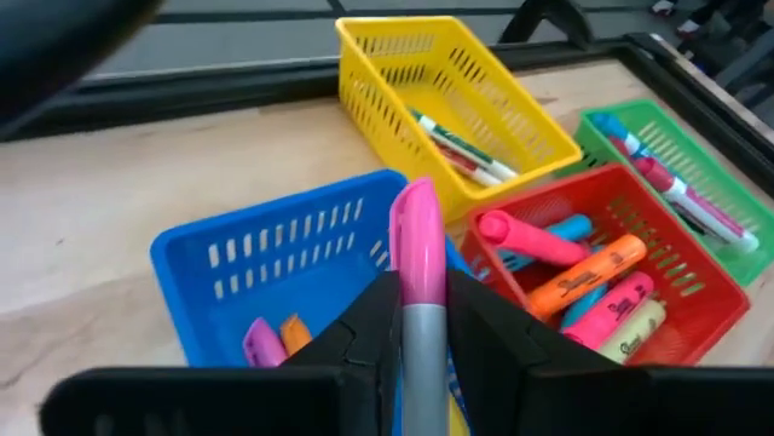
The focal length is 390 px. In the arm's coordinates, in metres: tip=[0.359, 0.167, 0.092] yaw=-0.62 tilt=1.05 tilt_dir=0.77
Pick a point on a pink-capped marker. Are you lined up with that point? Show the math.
Pink-capped marker: pixel (419, 285)
Spot straight below the gripper: (425, 290)
Error right in the image ≈ -0.006 m
Error up in the image ≈ -0.004 m
Image right, in the arm's axes = (cos(yaw), sin(yaw)) = (cos(-0.62), sin(-0.62)) = (0.814, -0.581)
Image up, in the arm's axes = (-sin(yaw), cos(yaw)) = (0.581, 0.814)
Move = error right × image right + error up × image up = -0.006 × (0.814, -0.581) + (-0.004) × (0.581, 0.814) = (-0.007, 0.000) m
Target = tip + move = (0.359, 0.167) + (-0.007, 0.000) = (0.352, 0.167) m
Distance to move = √((-0.007)² + 0.000²) = 0.007 m
Lined up (within 0.02 m)? 0.007 < 0.02, so yes
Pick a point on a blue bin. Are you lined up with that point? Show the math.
Blue bin: pixel (261, 262)
Spot straight below the gripper: (425, 290)
Error right in the image ≈ -0.050 m
Error up in the image ≈ 0.044 m
Image right, in the arm's axes = (cos(yaw), sin(yaw)) = (cos(-0.62), sin(-0.62)) = (0.814, -0.581)
Image up, in the arm's axes = (-sin(yaw), cos(yaw)) = (0.581, 0.814)
Move = error right × image right + error up × image up = -0.050 × (0.814, -0.581) + 0.044 × (0.581, 0.814) = (-0.015, 0.065) m
Target = tip + move = (0.359, 0.167) + (-0.015, 0.065) = (0.344, 0.232) m
Distance to move = √((-0.015)² + 0.065²) = 0.067 m
Lined up (within 0.02 m)? 0.067 ≥ 0.02, so no
